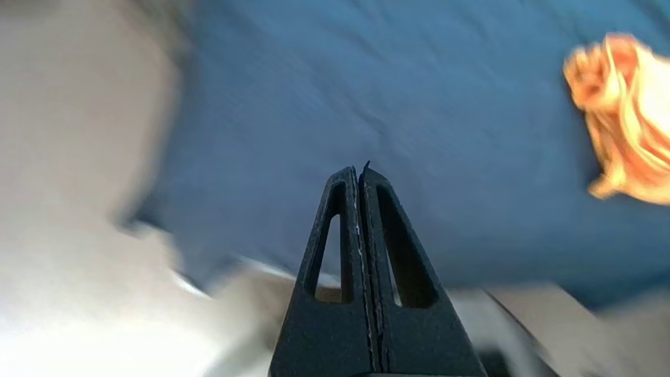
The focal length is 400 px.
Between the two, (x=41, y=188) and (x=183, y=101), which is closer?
(x=183, y=101)

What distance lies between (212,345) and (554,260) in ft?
2.31

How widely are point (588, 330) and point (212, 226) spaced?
1036 mm

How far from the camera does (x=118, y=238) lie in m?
0.94

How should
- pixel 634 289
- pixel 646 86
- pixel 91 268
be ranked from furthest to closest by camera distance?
pixel 91 268 > pixel 634 289 > pixel 646 86

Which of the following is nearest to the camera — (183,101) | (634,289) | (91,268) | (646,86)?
(183,101)

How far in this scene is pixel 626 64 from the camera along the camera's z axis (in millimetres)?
457

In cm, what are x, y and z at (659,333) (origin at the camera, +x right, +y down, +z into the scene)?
(84.4, 37.8, 105.0)

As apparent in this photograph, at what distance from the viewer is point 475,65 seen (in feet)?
1.44

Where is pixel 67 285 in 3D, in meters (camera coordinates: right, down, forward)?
(-0.618, 0.226, 0.895)

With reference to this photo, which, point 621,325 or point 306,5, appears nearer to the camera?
point 306,5

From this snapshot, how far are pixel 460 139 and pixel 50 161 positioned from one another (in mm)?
963

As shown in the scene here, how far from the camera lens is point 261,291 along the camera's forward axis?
900mm

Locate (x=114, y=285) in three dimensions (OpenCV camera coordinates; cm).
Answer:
(-51.9, 23.0, 91.7)

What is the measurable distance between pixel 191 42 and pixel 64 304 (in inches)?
32.24

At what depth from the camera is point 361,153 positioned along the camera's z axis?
38.4cm

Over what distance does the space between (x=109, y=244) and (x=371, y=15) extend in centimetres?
83.0

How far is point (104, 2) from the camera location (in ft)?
3.36

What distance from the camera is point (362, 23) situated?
0.42 metres

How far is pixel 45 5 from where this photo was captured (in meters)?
0.99

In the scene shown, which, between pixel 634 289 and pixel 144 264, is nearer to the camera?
pixel 634 289

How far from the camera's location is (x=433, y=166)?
1.318 ft

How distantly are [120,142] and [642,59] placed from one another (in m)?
1.02
